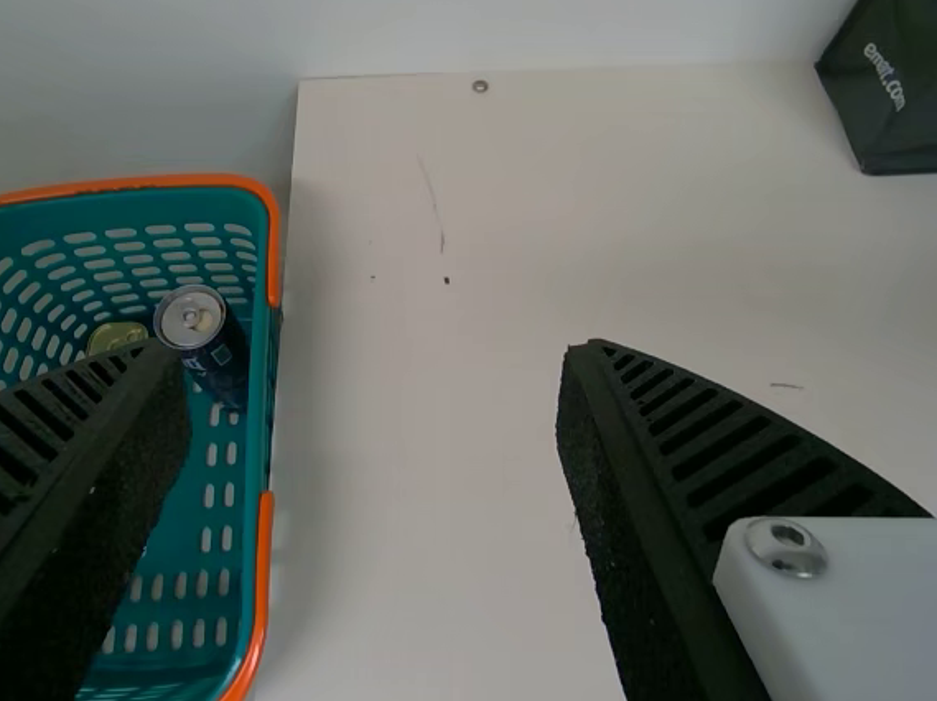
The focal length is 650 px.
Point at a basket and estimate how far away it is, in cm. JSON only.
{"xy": [0, 288], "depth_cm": 52.8}
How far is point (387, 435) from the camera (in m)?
0.45
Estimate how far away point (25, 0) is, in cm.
52.9
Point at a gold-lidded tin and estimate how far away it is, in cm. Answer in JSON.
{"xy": [104, 334], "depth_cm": 59.4}
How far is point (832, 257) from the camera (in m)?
0.50
